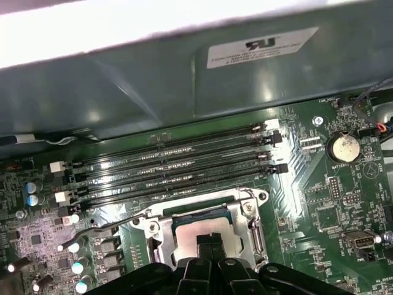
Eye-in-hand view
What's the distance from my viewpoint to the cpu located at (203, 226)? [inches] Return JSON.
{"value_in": 6.7}

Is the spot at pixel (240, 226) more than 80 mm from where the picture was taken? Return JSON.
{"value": true}

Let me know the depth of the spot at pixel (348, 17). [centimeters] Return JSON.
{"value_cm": 6.4}

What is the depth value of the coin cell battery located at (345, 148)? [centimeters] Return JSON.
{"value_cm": 17.5}

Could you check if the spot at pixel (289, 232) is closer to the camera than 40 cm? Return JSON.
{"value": true}

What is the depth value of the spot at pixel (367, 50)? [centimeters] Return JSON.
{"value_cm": 9.4}

